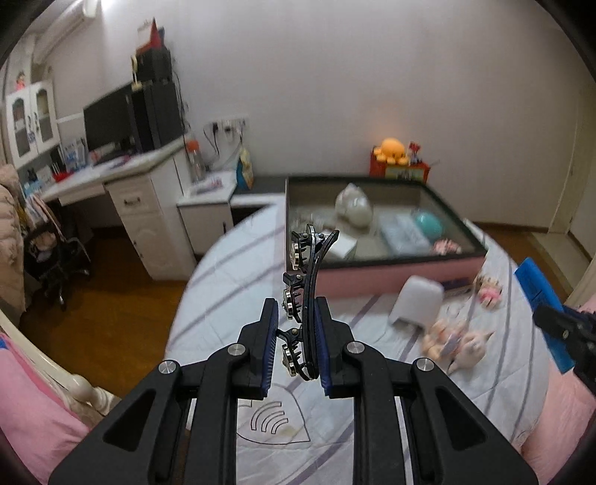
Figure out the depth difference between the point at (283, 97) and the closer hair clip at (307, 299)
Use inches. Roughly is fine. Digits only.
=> 39
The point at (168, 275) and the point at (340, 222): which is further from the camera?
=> point at (168, 275)
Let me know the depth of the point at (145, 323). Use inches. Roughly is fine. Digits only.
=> 40
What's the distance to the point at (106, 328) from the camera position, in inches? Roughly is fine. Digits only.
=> 37
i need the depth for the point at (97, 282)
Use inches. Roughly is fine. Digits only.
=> 48
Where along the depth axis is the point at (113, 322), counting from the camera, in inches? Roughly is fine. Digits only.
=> 39
